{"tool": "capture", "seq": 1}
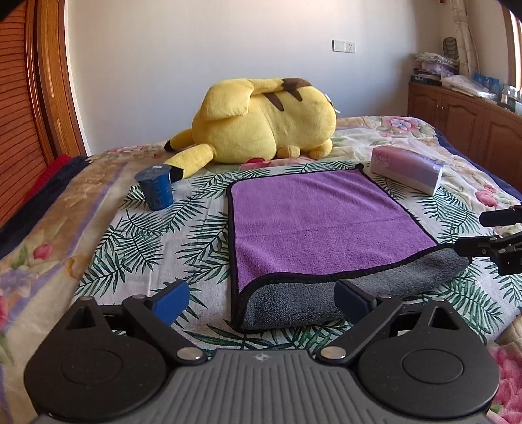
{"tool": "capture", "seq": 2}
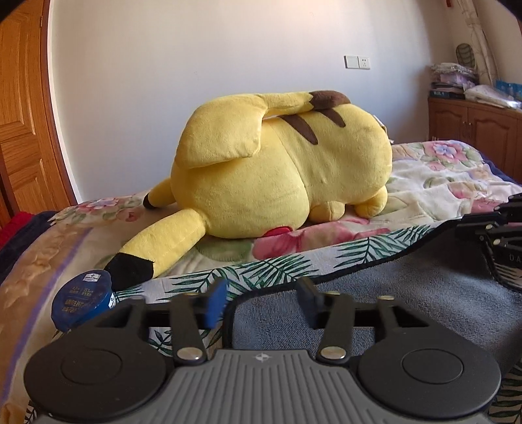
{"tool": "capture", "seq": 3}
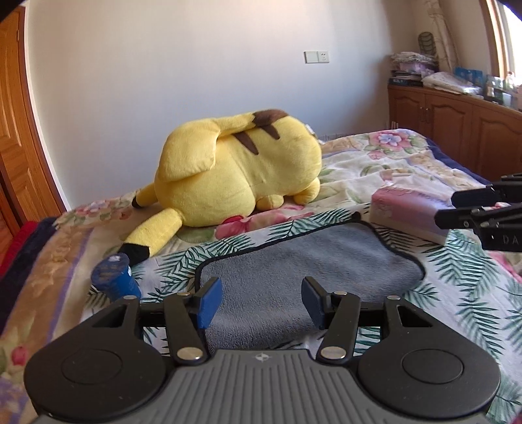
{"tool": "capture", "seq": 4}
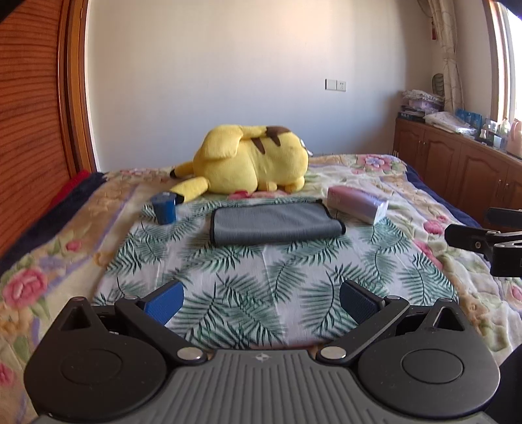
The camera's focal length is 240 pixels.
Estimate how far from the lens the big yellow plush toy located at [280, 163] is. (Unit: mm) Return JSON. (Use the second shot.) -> {"answer_mm": 347}
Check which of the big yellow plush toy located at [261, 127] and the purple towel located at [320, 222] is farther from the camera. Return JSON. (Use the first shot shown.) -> {"answer": "big yellow plush toy"}
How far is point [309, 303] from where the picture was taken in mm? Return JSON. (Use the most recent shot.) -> {"answer_mm": 369}
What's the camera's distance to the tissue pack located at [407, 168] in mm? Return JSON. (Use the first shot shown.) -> {"answer_mm": 421}
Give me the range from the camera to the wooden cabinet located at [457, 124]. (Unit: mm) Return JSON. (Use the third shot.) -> {"answer_mm": 980}
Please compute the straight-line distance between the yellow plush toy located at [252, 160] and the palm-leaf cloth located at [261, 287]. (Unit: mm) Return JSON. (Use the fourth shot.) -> {"answer_mm": 491}
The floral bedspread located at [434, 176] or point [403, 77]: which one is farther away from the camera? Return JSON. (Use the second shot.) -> {"answer": "point [403, 77]"}
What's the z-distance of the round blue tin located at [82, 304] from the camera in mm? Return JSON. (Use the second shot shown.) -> {"answer_mm": 153}
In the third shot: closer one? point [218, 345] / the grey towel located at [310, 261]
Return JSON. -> {"answer": "point [218, 345]"}
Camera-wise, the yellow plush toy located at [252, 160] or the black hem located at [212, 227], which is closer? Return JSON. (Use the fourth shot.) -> {"answer": "black hem"}
